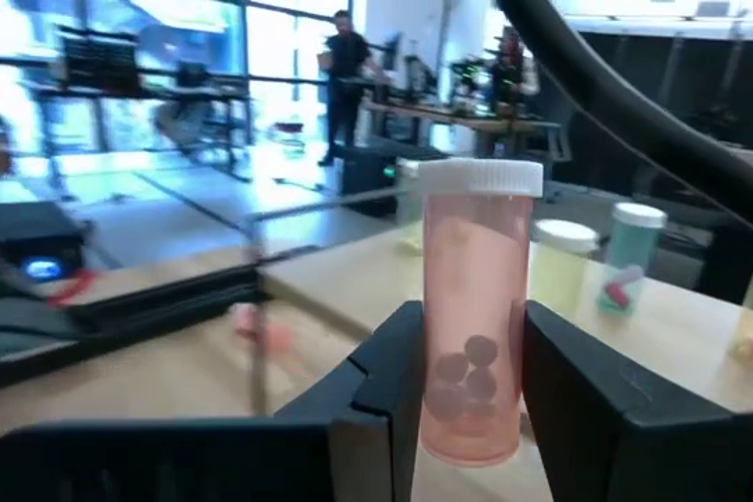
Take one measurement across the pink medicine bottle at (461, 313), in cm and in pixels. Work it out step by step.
Real span ~ 2.1 cm
Endpoints: (426, 313), (523, 313)
Apparent span = 523 - 426 = 97 px
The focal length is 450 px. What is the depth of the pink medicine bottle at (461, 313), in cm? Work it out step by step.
Depth = focal length * real span / apparent span = 450 * 2.1 / 97 = 9.7 cm
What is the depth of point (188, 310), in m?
0.462
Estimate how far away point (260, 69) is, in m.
4.494
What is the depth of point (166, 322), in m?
0.445
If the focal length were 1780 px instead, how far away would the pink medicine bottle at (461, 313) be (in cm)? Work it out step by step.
Depth = focal length * real span / apparent span = 1780 * 2.1 / 97 = 38.5 cm
